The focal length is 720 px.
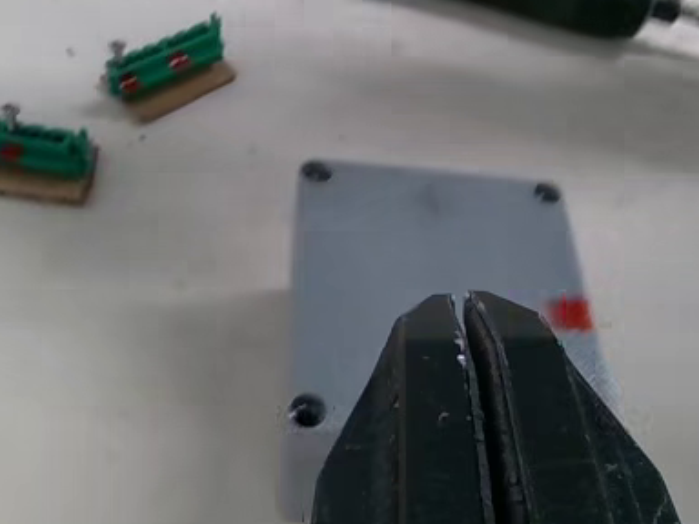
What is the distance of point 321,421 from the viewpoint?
0.463 ft

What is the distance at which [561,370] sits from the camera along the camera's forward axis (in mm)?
70

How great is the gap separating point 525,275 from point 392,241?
3.3 centimetres

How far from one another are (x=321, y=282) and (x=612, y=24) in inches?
9.20

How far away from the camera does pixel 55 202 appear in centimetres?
24.3

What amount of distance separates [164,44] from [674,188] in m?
0.207

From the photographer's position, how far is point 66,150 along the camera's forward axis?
0.771 ft

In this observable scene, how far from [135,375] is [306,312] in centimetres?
7.4

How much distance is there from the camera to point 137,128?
0.268m

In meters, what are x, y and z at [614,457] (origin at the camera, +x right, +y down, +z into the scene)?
(0.024, 0.018, 0.063)

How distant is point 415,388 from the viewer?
7.0cm

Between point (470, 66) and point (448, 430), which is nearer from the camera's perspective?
point (448, 430)

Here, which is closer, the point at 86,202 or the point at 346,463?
the point at 346,463

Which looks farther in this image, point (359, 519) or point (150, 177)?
point (150, 177)

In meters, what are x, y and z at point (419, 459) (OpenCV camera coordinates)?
(0.006, 0.017, 0.063)

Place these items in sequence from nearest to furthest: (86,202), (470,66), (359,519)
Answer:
1. (359,519)
2. (86,202)
3. (470,66)

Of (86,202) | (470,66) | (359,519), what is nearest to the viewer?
(359,519)

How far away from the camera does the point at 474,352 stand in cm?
7.8

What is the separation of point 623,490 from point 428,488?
0.017 metres

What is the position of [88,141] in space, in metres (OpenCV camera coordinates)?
(-0.087, -0.041, 0.245)

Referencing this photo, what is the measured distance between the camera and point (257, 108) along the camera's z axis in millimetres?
285

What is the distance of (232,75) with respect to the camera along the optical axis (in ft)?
0.944

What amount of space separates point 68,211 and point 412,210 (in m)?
0.126
